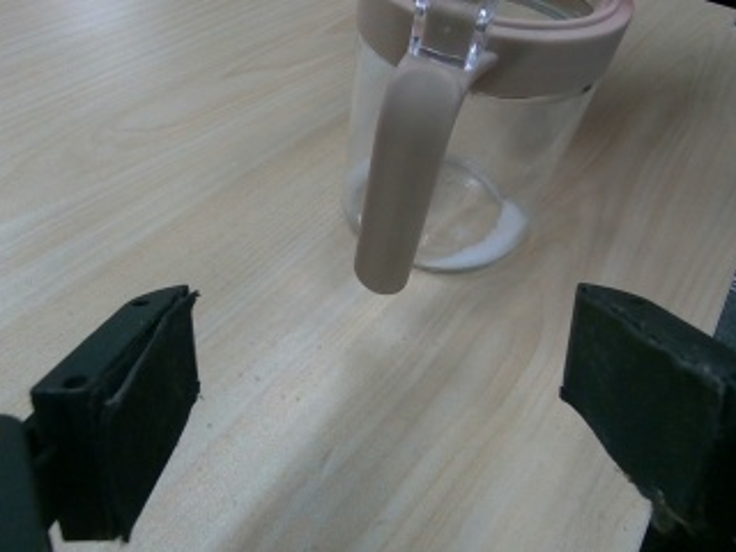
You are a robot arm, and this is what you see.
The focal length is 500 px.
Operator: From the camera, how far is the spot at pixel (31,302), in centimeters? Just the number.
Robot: 16.7
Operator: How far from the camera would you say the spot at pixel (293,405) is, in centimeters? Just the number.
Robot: 15.5
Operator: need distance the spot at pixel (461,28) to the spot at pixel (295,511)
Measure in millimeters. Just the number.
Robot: 129
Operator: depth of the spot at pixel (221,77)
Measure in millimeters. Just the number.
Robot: 274
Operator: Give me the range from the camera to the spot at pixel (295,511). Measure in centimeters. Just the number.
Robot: 13.5
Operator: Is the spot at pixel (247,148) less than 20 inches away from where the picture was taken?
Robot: Yes.
